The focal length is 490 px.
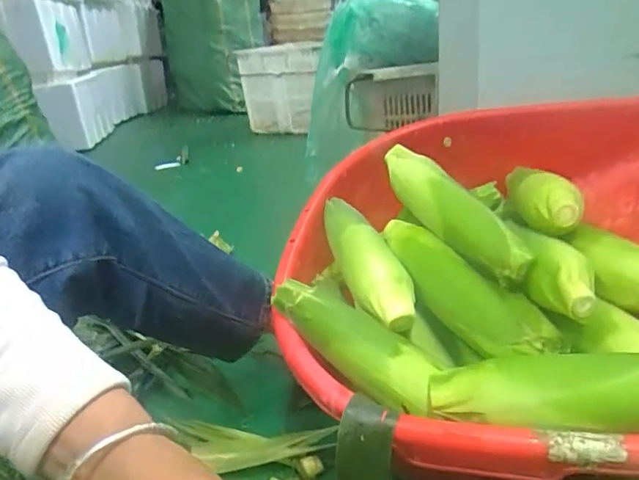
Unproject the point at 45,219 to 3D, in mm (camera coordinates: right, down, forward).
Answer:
(-242, -18, 435)

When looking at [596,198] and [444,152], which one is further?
[444,152]

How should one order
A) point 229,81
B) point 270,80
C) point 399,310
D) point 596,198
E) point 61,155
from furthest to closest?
point 229,81 > point 270,80 > point 596,198 > point 61,155 > point 399,310

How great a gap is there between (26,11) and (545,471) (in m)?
2.854

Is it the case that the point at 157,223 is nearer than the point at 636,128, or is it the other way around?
the point at 157,223

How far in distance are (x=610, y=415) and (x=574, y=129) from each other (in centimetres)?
43.6

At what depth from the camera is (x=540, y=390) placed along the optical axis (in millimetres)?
334

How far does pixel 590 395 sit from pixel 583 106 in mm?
447

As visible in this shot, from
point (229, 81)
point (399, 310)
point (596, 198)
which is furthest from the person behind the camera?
point (229, 81)

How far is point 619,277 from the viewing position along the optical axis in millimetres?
437

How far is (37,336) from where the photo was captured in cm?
27.9

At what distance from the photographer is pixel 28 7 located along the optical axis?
2360 mm

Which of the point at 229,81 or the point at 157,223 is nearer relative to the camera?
the point at 157,223

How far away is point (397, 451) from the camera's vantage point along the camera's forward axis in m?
0.355

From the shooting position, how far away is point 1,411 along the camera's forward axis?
25.9 cm

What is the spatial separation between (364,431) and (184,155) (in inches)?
69.08

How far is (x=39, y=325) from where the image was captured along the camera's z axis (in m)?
0.288

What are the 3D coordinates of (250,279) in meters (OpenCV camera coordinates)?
(-0.087, 0.049, 0.618)

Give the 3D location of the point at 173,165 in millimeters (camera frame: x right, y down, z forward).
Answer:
(-574, -292, 1931)

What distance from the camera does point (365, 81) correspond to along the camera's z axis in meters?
1.004

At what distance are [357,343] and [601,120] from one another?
463 millimetres

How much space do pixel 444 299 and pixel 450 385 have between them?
0.275 feet

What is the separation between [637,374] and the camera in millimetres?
315
